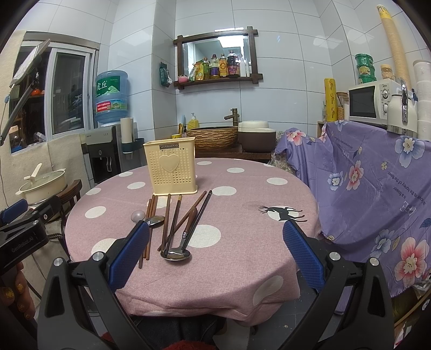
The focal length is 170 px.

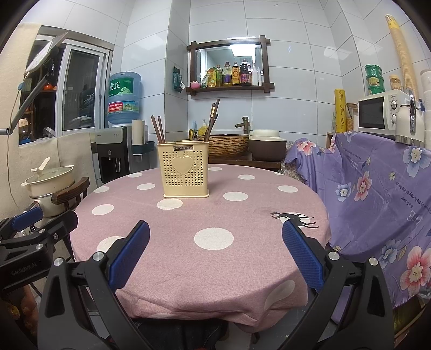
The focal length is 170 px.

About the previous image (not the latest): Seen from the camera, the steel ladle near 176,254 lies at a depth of 226mm.
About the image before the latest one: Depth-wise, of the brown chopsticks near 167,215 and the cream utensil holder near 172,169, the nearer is the brown chopsticks.
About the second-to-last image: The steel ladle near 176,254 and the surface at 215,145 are 886mm apart.
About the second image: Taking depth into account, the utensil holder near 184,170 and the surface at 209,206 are 120mm apart.
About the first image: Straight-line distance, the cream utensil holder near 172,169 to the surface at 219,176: 208mm.
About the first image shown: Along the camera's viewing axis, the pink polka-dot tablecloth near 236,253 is 245mm out.
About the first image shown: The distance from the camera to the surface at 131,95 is 1058mm.
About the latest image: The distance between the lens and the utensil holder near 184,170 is 446mm.
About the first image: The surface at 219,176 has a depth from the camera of 604mm.
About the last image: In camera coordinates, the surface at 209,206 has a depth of 414mm.
